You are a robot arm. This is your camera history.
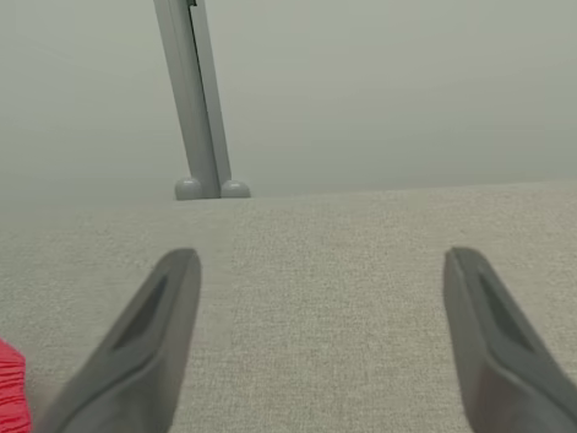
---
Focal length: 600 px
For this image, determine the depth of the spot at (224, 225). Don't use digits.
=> forty-six centimetres
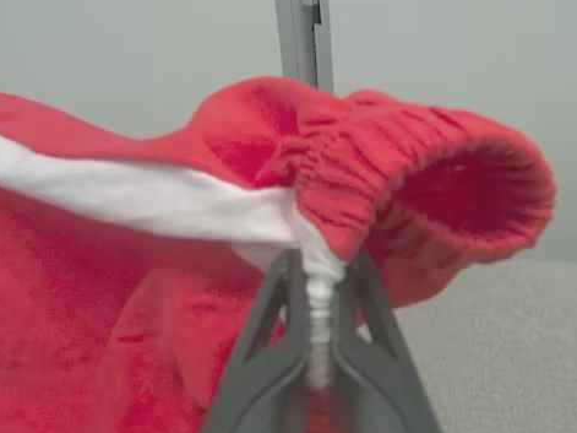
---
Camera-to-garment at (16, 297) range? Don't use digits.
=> fifteen centimetres
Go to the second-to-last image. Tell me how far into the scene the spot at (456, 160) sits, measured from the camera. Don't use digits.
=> seventy-six centimetres
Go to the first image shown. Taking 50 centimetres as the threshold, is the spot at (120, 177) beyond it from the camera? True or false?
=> true
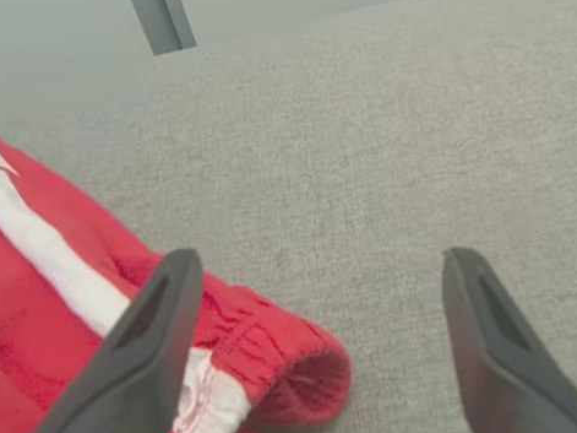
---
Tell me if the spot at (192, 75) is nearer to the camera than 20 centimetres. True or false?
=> false
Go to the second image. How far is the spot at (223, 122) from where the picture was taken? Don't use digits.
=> twelve centimetres
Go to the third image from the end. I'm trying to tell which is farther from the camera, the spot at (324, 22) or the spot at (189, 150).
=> the spot at (189, 150)
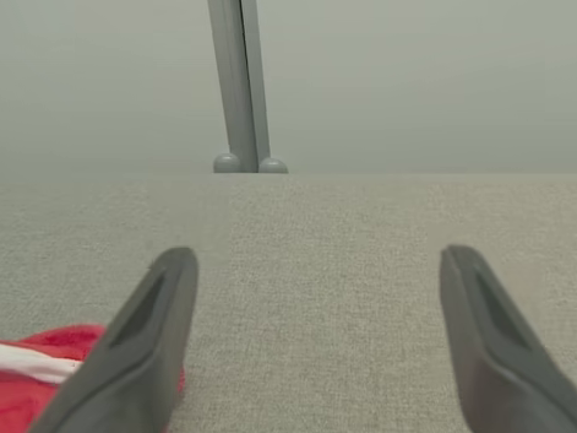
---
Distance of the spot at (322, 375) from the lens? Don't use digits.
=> twenty-nine centimetres
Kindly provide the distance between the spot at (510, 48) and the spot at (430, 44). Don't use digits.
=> nine centimetres
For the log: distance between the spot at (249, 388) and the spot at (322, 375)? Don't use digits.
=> four centimetres
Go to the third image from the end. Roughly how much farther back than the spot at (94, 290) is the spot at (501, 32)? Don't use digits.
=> forty-four centimetres
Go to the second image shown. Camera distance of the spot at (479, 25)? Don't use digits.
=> fifty-nine centimetres
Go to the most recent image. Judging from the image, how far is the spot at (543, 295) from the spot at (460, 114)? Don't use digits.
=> forty-four centimetres
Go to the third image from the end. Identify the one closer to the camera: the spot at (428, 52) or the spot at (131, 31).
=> the spot at (428, 52)
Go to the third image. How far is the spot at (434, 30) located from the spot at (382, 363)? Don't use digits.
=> twenty-four centimetres
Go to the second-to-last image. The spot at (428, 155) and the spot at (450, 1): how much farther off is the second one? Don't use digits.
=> fourteen centimetres
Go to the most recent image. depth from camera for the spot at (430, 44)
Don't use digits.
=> seventy centimetres
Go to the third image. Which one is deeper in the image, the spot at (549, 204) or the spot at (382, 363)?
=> the spot at (549, 204)
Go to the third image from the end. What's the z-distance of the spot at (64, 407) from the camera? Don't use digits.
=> fifteen centimetres
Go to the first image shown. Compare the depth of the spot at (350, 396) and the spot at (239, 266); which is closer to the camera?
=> the spot at (350, 396)
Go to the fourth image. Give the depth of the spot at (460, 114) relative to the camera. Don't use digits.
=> seventy-four centimetres
